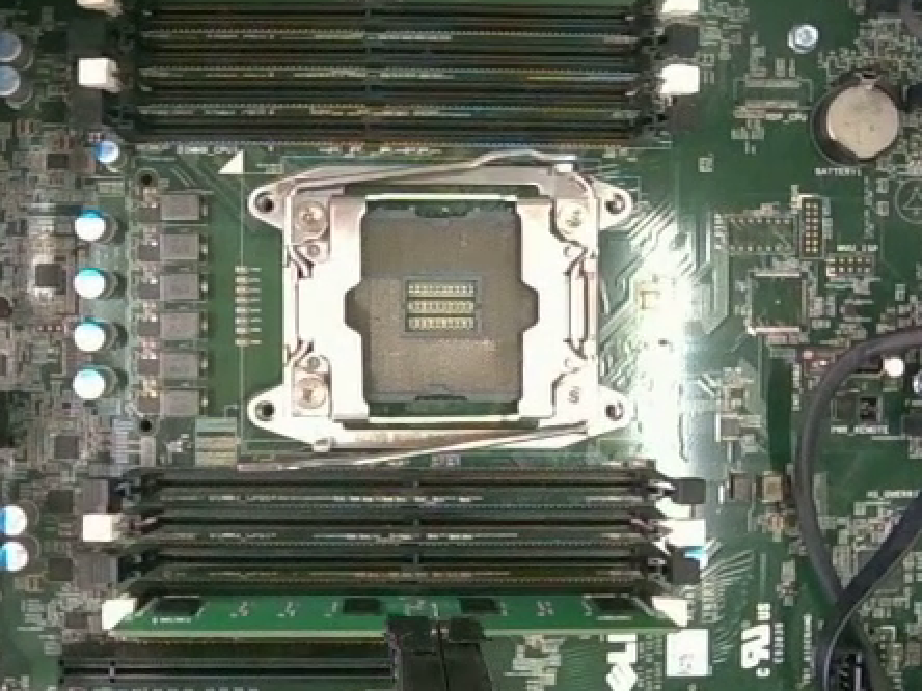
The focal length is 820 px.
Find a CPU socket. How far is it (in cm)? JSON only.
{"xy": [443, 308], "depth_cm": 22.0}
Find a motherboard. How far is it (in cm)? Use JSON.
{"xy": [345, 301], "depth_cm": 21.8}
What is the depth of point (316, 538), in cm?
22.1
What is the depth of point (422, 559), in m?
0.220
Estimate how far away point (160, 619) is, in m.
0.196
